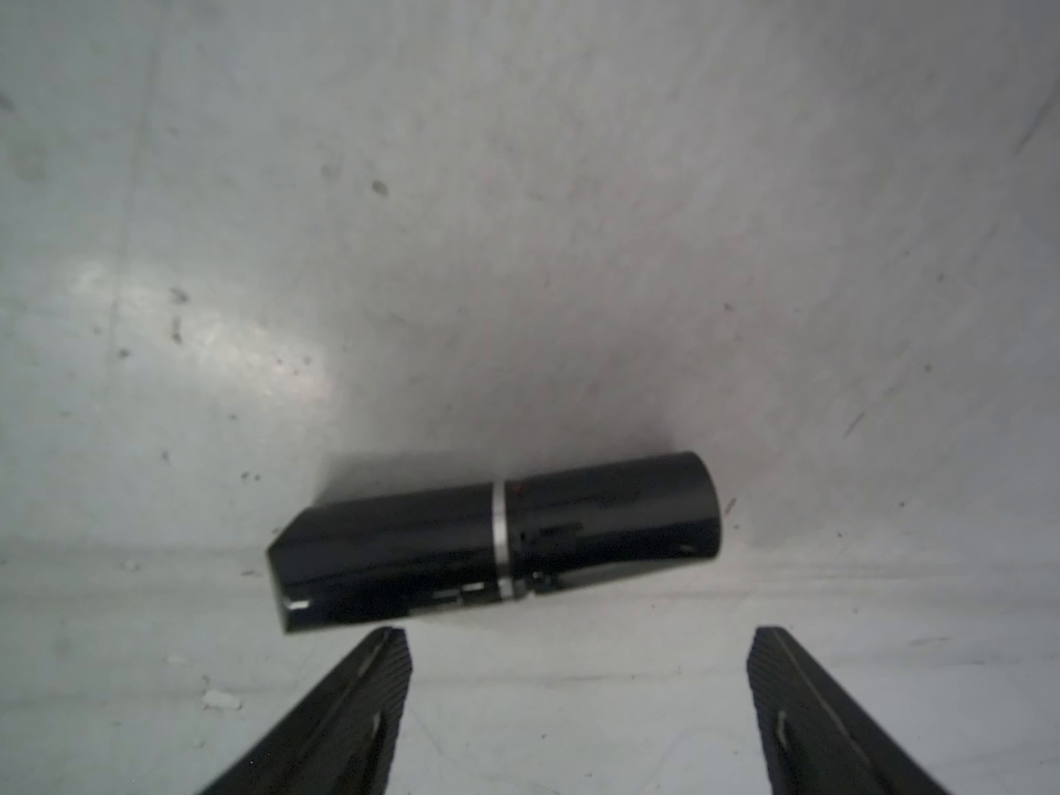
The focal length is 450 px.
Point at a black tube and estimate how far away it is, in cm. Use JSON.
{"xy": [378, 558], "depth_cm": 7.7}
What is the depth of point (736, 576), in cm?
11.6
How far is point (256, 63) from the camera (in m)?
0.056
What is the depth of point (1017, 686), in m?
0.175
